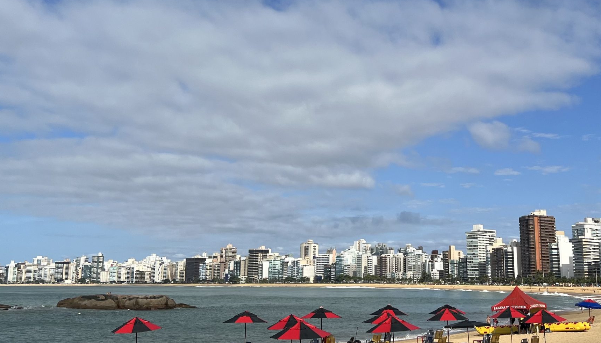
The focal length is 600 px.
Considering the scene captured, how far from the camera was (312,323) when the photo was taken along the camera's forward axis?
54.9 meters

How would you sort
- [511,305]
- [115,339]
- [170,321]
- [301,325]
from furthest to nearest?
[170,321]
[115,339]
[511,305]
[301,325]

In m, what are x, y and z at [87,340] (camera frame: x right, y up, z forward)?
(-15.53, -12.35, 44.88)

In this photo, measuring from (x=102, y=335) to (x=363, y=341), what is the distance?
21648 mm

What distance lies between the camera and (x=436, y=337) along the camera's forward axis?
29.0m

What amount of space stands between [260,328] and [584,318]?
91.6ft

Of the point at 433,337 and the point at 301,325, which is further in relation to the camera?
the point at 433,337

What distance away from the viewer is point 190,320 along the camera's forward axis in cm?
6493

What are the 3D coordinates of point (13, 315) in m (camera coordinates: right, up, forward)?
(-35.91, -18.07, 76.87)

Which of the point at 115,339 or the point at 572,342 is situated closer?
the point at 572,342

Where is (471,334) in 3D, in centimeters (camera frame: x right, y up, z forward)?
(1032, -988, 3695)

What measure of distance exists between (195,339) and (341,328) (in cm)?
1221

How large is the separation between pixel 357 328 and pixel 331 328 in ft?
9.11

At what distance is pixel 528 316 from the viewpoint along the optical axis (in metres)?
24.7

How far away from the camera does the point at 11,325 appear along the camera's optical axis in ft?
197

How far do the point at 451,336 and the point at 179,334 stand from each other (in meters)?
22.4

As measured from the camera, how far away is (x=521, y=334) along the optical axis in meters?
32.7

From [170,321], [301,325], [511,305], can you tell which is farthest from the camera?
[170,321]

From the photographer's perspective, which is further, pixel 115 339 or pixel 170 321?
pixel 170 321

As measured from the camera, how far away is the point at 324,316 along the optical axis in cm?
3076

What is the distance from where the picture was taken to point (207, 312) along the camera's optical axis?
261ft

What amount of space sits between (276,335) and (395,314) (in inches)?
323

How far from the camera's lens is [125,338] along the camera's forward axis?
44.9 meters
